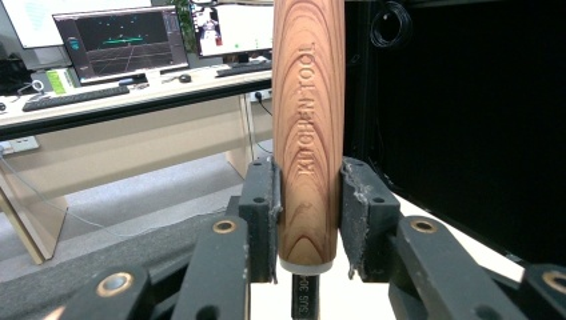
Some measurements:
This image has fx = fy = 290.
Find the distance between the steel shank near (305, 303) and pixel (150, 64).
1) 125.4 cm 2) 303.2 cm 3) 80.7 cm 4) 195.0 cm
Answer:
4) 195.0 cm
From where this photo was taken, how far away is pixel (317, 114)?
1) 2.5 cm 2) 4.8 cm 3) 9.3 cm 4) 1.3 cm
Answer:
3) 9.3 cm
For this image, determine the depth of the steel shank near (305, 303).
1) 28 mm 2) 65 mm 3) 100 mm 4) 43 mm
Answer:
3) 100 mm
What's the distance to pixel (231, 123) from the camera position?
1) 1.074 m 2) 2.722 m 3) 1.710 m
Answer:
3) 1.710 m
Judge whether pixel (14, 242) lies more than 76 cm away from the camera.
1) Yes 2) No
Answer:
1) Yes
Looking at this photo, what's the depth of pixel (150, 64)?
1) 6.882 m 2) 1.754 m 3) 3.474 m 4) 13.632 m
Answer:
2) 1.754 m
